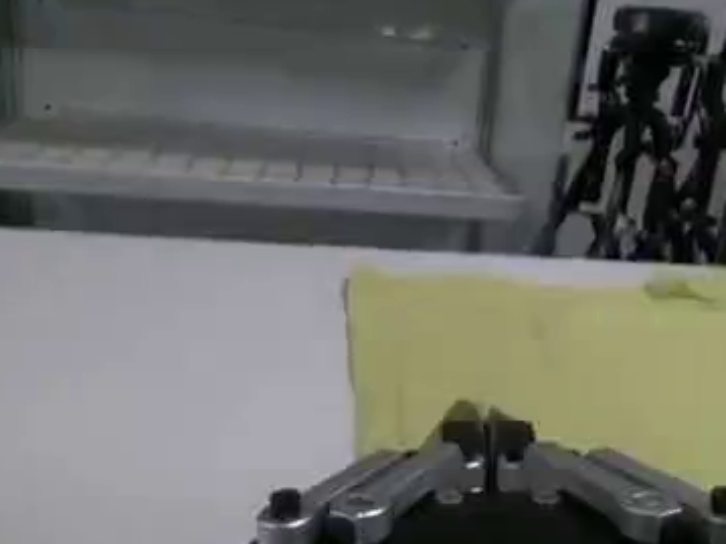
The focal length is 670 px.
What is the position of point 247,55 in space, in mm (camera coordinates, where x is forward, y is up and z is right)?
(1305, 413, -216)

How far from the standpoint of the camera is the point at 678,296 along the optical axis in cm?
56.1

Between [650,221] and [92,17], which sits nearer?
[650,221]

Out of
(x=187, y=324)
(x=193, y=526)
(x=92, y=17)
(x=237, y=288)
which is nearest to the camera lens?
(x=193, y=526)

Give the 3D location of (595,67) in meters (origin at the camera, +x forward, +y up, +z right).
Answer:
(1.416, 0.451, 0.513)

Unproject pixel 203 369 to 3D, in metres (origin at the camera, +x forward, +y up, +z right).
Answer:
(0.405, -0.057, -0.092)

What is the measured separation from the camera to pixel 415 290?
1.736ft

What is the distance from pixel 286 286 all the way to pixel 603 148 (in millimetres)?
954

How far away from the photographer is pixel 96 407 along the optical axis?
0.363 m

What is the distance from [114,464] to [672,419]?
30.1 cm

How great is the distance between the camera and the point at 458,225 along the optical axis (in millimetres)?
1405

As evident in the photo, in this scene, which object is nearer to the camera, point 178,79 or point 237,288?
point 237,288

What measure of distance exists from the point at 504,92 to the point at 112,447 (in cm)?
105.7

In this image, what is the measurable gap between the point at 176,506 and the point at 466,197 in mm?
812

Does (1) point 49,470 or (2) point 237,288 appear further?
(2) point 237,288

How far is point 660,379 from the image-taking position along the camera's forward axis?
421 millimetres

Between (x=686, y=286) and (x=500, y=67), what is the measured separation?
80.6 centimetres

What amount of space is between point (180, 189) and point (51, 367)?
0.660 meters

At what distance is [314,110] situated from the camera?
1.348 m

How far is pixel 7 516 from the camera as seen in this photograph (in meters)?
0.288

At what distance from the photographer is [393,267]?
57.0cm

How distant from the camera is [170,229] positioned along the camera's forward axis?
4.544 ft

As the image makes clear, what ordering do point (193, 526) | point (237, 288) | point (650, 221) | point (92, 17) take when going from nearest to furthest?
point (193, 526), point (237, 288), point (650, 221), point (92, 17)
